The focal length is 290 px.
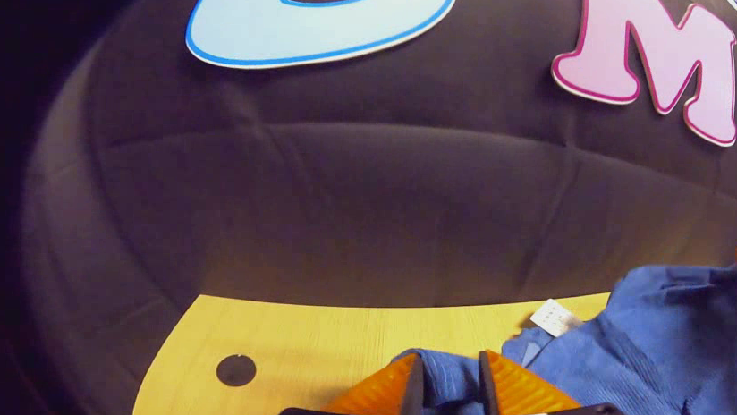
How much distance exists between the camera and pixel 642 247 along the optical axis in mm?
298

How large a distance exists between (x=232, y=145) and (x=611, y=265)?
52.7cm

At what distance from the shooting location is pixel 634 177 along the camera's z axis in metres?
0.24

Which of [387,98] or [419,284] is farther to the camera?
[419,284]

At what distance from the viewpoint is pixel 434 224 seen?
0.27 m

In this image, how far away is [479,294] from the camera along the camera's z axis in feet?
1.06

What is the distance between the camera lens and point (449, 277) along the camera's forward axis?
0.31 metres

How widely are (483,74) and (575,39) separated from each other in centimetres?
11.6

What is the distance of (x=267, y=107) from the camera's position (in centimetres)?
22.7

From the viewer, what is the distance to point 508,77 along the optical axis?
208mm

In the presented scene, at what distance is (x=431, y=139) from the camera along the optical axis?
23.8 cm

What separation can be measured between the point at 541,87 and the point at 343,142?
0.19m

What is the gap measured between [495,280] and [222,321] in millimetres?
412

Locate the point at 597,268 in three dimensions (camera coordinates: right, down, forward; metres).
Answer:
(0.334, 0.098, 0.313)

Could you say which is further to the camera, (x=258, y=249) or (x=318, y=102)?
(x=258, y=249)

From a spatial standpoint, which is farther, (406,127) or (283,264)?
(283,264)

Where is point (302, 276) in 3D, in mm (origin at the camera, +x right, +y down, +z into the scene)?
(-76, 84, 305)
